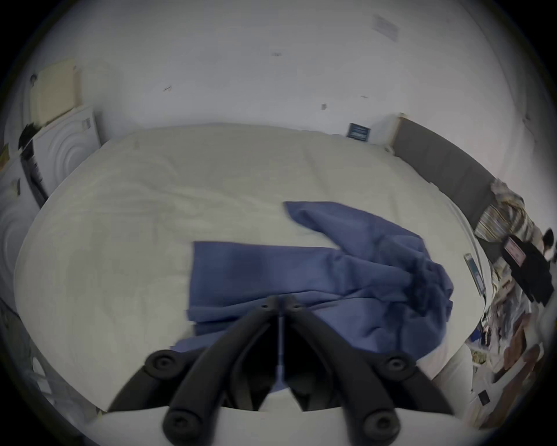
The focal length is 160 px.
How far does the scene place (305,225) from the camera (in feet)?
1.01

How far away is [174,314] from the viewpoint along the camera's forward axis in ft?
0.55

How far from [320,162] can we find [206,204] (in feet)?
1.33

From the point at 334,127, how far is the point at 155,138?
1.05 m

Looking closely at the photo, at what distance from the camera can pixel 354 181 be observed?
18.91 inches

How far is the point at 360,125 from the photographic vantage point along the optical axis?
93.8 cm

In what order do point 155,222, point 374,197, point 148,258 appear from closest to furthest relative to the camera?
point 148,258
point 155,222
point 374,197

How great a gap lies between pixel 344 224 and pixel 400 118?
3.936 ft

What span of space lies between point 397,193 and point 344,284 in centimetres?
45.5

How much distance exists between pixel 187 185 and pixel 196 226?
134 mm

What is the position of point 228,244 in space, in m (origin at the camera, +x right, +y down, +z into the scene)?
(-0.079, 0.033, 0.249)

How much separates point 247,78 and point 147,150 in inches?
26.06

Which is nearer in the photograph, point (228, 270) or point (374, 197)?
point (228, 270)

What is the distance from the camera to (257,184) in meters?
0.38

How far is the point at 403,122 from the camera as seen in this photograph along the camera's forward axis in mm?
805

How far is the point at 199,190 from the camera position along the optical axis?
334 millimetres

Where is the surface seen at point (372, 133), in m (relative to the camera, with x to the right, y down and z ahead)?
(0.696, -0.670, 0.979)

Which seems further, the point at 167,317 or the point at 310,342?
the point at 167,317

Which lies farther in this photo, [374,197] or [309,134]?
[309,134]

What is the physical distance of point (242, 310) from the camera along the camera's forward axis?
6.69 inches

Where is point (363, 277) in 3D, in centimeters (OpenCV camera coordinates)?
(12.6, 8.0, 21.7)

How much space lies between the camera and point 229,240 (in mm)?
261

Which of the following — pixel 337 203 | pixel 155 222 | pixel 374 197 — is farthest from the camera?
pixel 374 197
